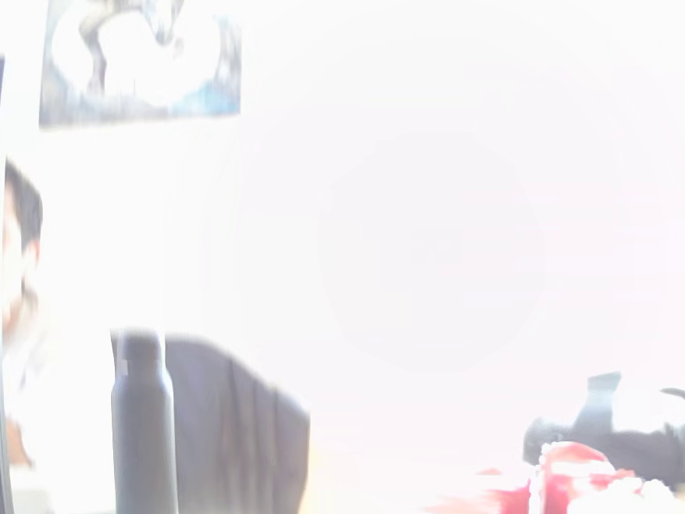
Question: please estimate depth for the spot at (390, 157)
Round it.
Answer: Roughly 1.4 m

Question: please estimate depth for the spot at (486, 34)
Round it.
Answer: Roughly 1.4 m

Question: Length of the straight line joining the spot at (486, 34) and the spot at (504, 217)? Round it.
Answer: Roughly 0.3 m

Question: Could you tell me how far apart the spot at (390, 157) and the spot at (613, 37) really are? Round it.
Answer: Roughly 0.4 m

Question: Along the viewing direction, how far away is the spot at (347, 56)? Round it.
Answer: Roughly 1.4 m

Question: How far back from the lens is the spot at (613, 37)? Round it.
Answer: Roughly 1.4 m

